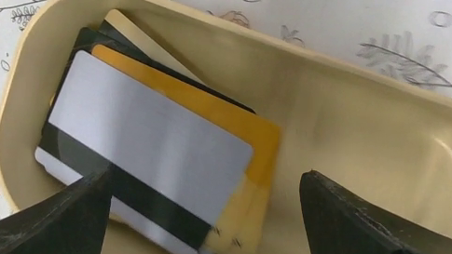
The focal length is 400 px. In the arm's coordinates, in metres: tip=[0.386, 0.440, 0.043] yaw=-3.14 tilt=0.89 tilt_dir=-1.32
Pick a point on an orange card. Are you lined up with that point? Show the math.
Orange card: at (250, 137)
Where the gripper would land, going straight down: (210, 178)
Gap right in the image: about 0.016 m
Gap up in the image: about 0.016 m
Image right, in the arm's axes = (cos(yaw), sin(yaw)) = (cos(-3.14), sin(-3.14)) = (-1.000, -0.002)
Image up, in the arm's axes = (-sin(yaw), cos(yaw)) = (0.002, -1.000)
Move = gap right * image right + gap up * image up = 0.016 * (-1.000, -0.002) + 0.016 * (0.002, -1.000) = (-0.016, -0.016) m
Goal = tip + move = (0.386, 0.440) + (-0.016, -0.016) = (0.370, 0.424) m
Length of the move = sqrt((-0.016)^2 + (-0.016)^2) = 0.023 m
Lined up (within 0.02 m)? 0.023 >= 0.02, so no
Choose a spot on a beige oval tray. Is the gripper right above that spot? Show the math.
Beige oval tray: at (415, 155)
Where the gripper would land, going straight down: (210, 178)
Gap right in the image: about 0.076 m
Gap up in the image: about 0.008 m
Image right, in the arm's axes = (cos(yaw), sin(yaw)) = (cos(-3.14), sin(-3.14)) = (-1.000, -0.002)
Image up, in the arm's axes = (-sin(yaw), cos(yaw)) = (0.002, -1.000)
Move = gap right * image right + gap up * image up = 0.076 * (-1.000, -0.002) + 0.008 * (0.002, -1.000) = (-0.076, -0.008) m
Goal = tip + move = (0.386, 0.440) + (-0.076, -0.008) = (0.310, 0.432) m
Length of the move = sqrt((-0.076)^2 + (-0.008)^2) = 0.076 m
Lined up (within 0.02 m)? 0.076 >= 0.02, so no
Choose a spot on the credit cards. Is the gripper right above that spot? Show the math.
Credit cards: at (144, 145)
Where the gripper would land, going straight down: (210, 178)
Gap right in the image: about -0.027 m
Gap up in the image: about 0.012 m
Image right, in the arm's axes = (cos(yaw), sin(yaw)) = (cos(-3.14), sin(-3.14)) = (-1.000, -0.002)
Image up, in the arm's axes = (-sin(yaw), cos(yaw)) = (0.002, -1.000)
Move = gap right * image right + gap up * image up = -0.027 * (-1.000, -0.002) + 0.012 * (0.002, -1.000) = (0.027, -0.012) m
Goal = tip + move = (0.386, 0.440) + (0.027, -0.012) = (0.413, 0.428) m
Length of the move = sqrt(0.027^2 + (-0.012)^2) = 0.030 m
Lined up (within 0.02 m)? 0.030 >= 0.02, so no
